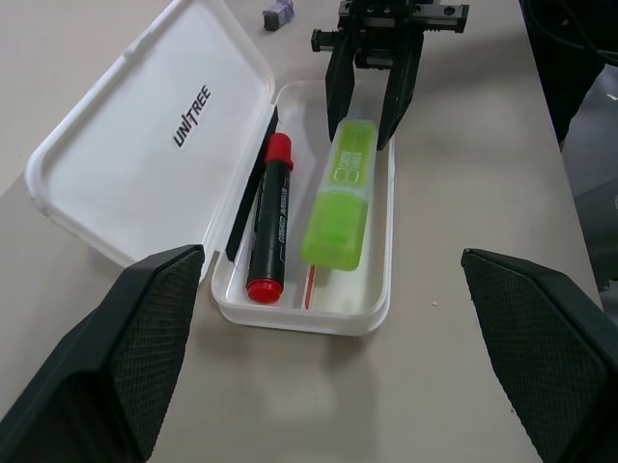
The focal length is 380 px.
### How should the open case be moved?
Keep it level and support the base so nothing slides out.

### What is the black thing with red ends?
It is a marker pen with a red cap.

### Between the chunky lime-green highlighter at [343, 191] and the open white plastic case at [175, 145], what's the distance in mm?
95

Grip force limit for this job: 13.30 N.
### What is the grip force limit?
13.30 N

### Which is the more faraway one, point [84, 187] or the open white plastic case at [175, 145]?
open white plastic case at [175, 145]

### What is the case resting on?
A plain, light greyish tabletop

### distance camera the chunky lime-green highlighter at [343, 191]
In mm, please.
192

